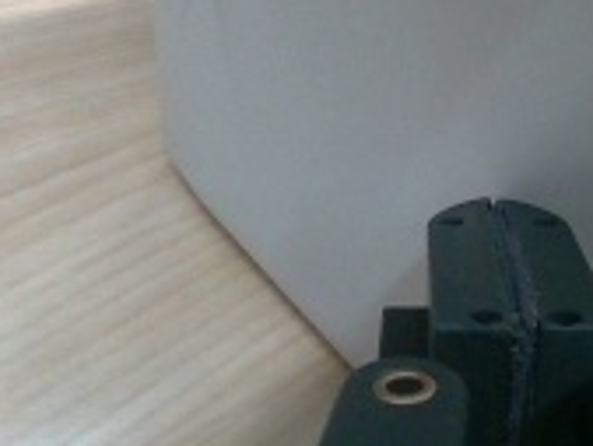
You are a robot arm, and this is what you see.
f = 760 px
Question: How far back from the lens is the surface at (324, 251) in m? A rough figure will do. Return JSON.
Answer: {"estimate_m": 0.16}

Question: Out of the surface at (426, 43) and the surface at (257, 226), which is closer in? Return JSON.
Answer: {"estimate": "surface at (426, 43)"}

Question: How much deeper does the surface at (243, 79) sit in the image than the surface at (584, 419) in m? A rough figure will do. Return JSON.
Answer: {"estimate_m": 0.08}

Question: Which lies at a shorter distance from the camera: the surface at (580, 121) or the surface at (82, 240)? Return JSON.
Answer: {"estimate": "surface at (580, 121)"}

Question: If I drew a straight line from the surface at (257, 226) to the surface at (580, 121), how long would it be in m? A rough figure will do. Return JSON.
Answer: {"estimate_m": 0.10}

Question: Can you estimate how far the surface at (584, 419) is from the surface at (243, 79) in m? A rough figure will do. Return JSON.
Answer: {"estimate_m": 0.10}

